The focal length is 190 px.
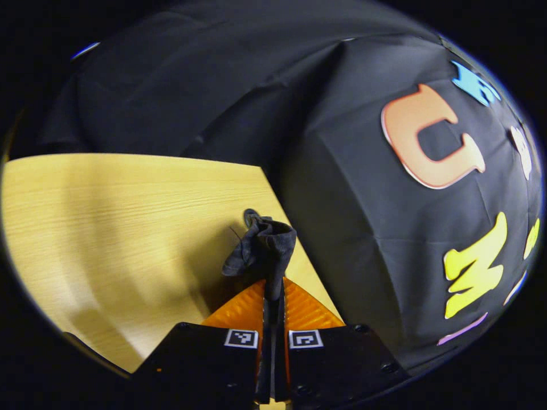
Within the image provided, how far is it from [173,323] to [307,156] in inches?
17.39

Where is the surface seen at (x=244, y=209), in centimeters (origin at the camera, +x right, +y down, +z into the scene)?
(-5.5, 1.0, 33.8)

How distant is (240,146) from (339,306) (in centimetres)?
61.3

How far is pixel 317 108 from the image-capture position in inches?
15.70

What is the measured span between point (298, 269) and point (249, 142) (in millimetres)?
413

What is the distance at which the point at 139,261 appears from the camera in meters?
0.138

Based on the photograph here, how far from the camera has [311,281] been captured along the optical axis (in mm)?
396

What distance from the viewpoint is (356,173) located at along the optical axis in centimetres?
37.9

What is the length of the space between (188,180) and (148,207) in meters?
0.092

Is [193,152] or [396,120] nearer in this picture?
[396,120]

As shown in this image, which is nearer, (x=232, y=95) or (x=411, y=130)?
(x=411, y=130)

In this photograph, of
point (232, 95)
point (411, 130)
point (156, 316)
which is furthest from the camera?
point (232, 95)

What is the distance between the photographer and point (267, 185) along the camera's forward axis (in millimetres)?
477

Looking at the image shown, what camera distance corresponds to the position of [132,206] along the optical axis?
0.160 metres

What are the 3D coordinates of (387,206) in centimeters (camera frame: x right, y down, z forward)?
(25.9, 0.2, 35.5)

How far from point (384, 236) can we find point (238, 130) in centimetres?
52.1

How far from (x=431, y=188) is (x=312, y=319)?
431mm

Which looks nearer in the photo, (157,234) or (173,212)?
(157,234)

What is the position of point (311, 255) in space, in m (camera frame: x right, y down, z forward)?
(0.099, 0.148, 0.447)

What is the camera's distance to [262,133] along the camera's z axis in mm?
485

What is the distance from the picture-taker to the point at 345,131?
1.240 ft

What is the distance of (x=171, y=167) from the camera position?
0.790 ft

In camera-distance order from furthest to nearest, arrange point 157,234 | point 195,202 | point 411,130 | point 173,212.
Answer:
1. point 411,130
2. point 195,202
3. point 173,212
4. point 157,234
